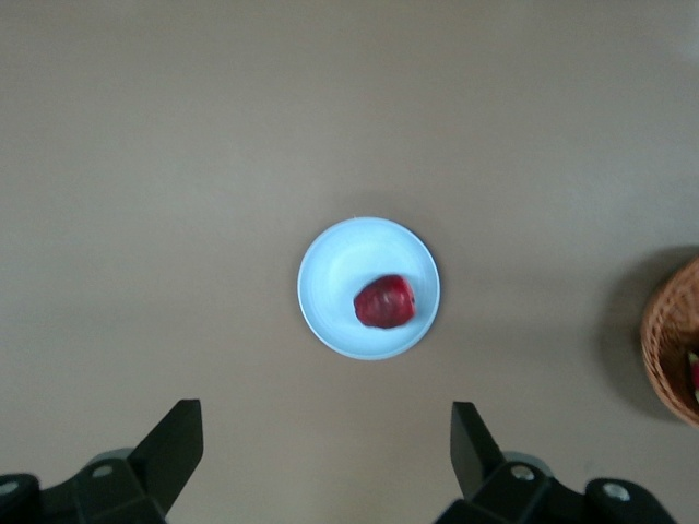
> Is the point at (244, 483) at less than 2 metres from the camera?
Yes
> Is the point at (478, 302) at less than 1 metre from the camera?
Yes
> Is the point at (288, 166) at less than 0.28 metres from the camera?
No
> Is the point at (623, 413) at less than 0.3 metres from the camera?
No
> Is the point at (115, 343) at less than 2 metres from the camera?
Yes
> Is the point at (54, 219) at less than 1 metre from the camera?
Yes
